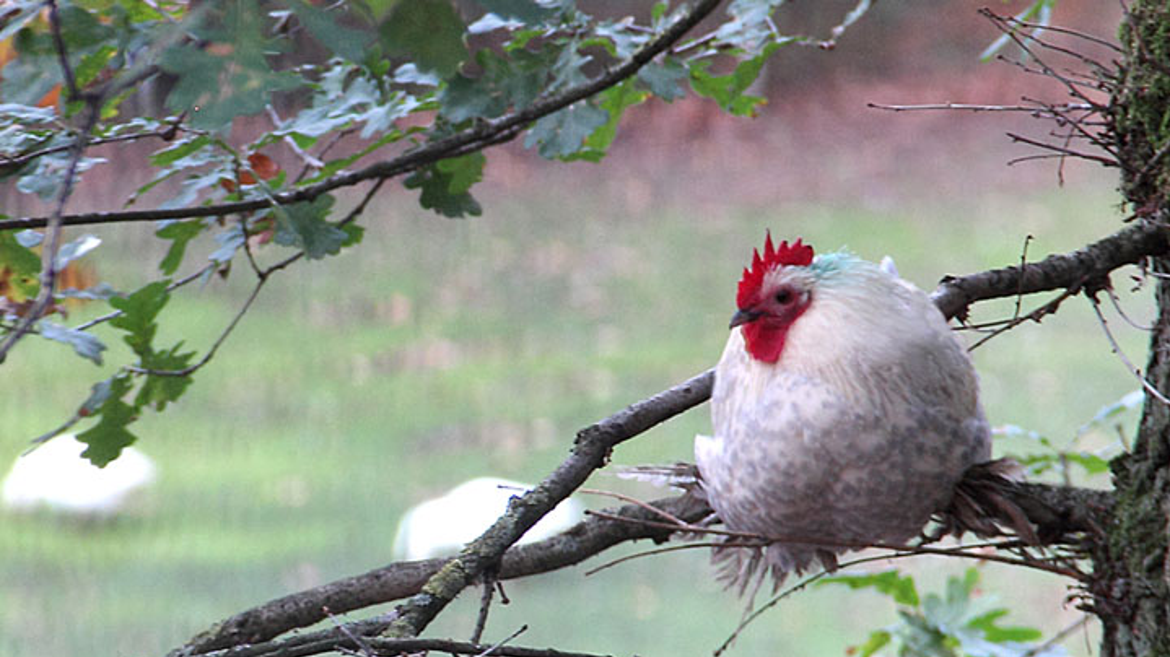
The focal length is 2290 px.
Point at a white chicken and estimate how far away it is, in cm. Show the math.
Pixel: (832, 413)
Endpoints: (780, 583), (868, 264)
Apparent size = √((868 - 780)² + (583 - 264)²) = 331 px
True size ≈ 26.3 cm
Distance from the camera = focal length · true size / apparent size = 2290 · 26.3 / 331 = 182.0 cm
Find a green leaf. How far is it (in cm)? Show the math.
Pixel: (733, 83)
Endpoints: (694, 90), (781, 44)
Apparent size = √((781 - 694)² + (90 - 44)²) = 98 px
True size ≈ 9.1 cm
Distance from the camera = focal length · true size / apparent size = 2290 · 9.1 / 98 = 212.6 cm
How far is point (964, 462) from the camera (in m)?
1.859
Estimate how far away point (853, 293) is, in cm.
185.1
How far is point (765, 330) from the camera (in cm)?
185.2
